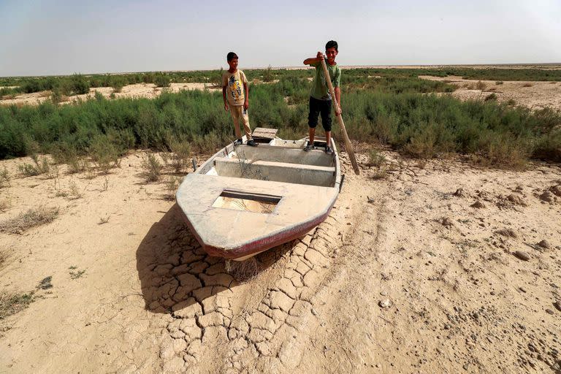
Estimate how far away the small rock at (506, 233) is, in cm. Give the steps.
Edges: (495, 231), (517, 234)
True span ≈ 28.4 cm
Span in the image = √((517 - 495)² + (234 - 231)²) = 22 px
Focal length ≈ 260 px
Distance from the camera = focal length × true span / span in the image = 260 × 28.4 / 22 = 335.6 cm
